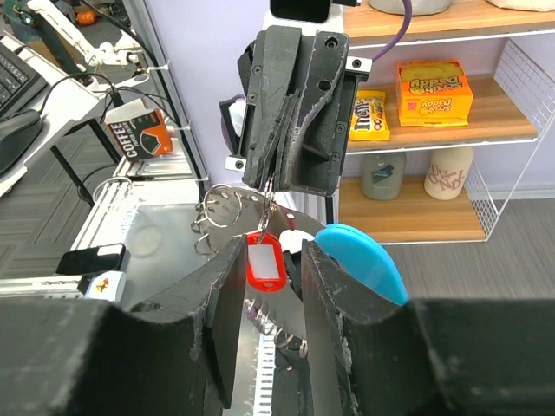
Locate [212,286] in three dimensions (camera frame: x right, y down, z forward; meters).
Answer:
(-0.018, 0.021, 0.090)

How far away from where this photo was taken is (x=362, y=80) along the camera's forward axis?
23.3cm

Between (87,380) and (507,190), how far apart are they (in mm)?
889

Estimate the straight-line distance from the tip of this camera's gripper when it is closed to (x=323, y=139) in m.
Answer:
0.096

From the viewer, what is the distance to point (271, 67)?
0.670 ft

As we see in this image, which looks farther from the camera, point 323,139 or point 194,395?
point 323,139

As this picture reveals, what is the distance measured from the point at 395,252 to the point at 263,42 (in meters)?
0.561

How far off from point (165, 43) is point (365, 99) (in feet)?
1.210

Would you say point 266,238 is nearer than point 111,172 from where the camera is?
Yes

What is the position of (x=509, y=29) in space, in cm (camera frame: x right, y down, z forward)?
(27.1, -21.0, 39.5)

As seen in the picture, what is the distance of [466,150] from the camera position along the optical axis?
64.4 centimetres

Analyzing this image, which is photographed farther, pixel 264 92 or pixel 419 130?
pixel 419 130

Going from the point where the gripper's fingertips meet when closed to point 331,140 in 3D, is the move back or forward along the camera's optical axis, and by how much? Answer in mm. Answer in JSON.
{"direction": "forward", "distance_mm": 67}

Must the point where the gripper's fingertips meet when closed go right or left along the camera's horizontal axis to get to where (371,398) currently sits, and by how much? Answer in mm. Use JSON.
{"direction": "right", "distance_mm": 17}

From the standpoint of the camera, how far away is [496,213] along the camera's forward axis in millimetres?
706

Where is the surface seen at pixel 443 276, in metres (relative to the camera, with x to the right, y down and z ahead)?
(0.310, 0.129, 0.634)

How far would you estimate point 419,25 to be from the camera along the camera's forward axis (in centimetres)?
41.6

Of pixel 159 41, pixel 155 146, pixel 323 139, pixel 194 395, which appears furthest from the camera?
pixel 155 146

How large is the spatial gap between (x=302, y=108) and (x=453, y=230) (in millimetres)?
618

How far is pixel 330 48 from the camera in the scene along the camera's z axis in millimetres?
206

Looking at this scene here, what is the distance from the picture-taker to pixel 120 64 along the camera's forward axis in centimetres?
109.1

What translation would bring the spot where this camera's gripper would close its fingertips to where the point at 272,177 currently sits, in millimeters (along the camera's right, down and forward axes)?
(0, -32, 7)

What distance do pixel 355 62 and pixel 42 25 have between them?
1179mm

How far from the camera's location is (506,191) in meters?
0.744

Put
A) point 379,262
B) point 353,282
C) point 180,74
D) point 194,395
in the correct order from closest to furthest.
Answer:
1. point 194,395
2. point 353,282
3. point 379,262
4. point 180,74

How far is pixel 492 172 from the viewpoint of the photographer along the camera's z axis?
756 mm

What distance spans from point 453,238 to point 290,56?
23.79 inches
